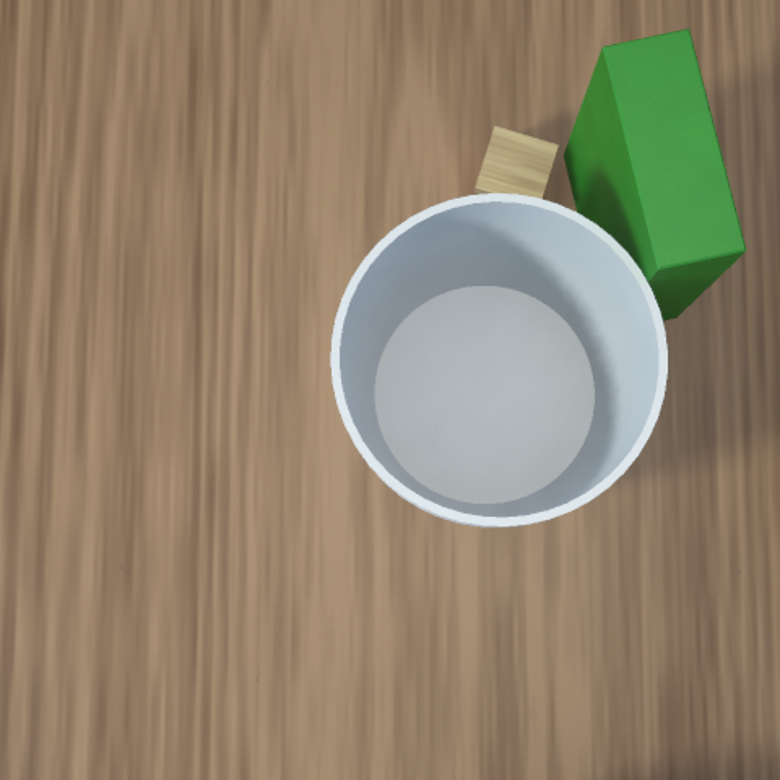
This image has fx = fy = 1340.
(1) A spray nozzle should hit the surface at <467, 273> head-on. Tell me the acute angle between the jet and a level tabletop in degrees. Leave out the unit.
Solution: 11
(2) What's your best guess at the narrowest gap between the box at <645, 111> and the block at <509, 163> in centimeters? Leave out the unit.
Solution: 0.6
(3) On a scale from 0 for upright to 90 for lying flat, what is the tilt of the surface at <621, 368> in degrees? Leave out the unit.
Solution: 7
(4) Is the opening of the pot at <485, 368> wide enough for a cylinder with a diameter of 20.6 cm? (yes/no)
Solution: No
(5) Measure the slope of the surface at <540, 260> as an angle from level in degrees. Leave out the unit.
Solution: 83
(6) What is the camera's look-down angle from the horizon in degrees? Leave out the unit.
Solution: 82
